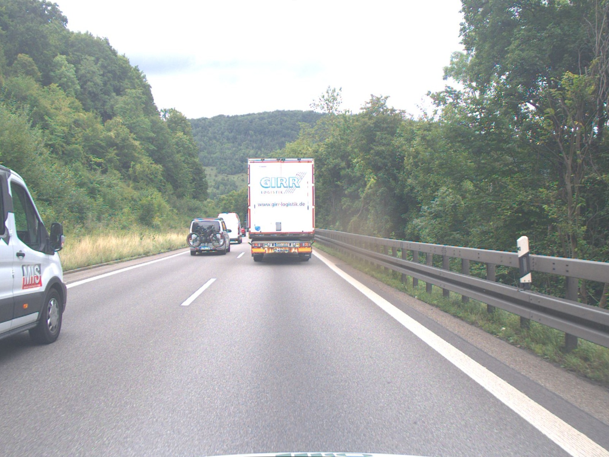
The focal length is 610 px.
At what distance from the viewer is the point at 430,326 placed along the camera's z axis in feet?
31.2

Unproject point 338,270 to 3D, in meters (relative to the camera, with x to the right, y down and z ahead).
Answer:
(1.19, 1.38, 21.20)

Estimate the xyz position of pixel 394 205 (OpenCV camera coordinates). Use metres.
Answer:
(6.31, -1.55, 43.21)

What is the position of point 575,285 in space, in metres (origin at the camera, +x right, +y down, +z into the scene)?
(3.16, 0.64, 7.24)

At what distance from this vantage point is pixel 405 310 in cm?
1125

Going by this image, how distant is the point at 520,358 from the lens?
7253 mm

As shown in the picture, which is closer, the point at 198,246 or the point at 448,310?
the point at 448,310

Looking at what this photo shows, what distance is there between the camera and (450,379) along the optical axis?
20.6ft

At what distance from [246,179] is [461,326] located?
46.8 ft

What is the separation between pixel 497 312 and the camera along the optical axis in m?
9.80

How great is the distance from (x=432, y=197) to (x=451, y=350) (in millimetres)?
26215

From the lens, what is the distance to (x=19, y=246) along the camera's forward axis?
6827mm

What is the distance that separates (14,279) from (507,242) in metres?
23.9

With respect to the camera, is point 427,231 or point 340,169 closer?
point 427,231

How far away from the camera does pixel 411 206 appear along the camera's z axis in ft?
137

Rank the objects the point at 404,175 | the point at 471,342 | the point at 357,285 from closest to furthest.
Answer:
the point at 471,342
the point at 357,285
the point at 404,175

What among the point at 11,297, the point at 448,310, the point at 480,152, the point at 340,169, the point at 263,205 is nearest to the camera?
the point at 11,297

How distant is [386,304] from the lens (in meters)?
11.9

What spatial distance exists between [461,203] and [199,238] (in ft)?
44.4

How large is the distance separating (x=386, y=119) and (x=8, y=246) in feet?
131

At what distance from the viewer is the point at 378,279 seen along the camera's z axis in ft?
58.7

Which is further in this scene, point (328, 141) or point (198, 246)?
point (328, 141)

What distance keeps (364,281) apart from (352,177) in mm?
42892
